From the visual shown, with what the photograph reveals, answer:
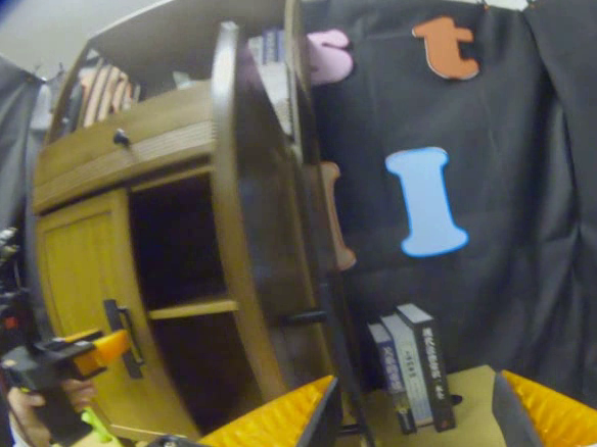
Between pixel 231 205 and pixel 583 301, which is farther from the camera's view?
pixel 583 301

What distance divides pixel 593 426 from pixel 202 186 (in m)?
0.603

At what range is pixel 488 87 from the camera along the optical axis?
0.786 m

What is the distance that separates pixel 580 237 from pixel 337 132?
77.8 cm

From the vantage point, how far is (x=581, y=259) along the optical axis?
25.91 inches

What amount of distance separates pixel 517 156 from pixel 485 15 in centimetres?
67.2

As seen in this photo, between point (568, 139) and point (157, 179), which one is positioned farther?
point (568, 139)

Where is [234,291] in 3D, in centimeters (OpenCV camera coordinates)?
(-3.3, 3.6, 15.5)

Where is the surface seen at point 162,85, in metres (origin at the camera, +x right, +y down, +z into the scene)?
(-0.399, -0.406, 0.752)

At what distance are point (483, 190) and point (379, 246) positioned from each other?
1.051 feet

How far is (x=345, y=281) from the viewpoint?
802 millimetres

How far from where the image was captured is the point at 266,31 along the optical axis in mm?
708

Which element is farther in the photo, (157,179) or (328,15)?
(328,15)

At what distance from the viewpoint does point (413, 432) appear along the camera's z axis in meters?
0.471

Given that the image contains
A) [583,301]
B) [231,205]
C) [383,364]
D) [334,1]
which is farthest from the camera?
[334,1]

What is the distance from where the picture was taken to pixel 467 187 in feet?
2.468

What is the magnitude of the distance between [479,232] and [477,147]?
0.269 m

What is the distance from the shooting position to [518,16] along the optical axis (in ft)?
2.548

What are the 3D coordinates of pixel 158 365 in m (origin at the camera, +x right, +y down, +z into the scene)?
(-0.239, 0.234, 0.437)

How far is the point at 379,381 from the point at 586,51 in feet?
4.073

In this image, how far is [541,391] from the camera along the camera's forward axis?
0.084 m

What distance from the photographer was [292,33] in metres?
0.518

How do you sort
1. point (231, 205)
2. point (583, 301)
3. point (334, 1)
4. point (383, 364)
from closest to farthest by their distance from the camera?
point (231, 205), point (383, 364), point (583, 301), point (334, 1)
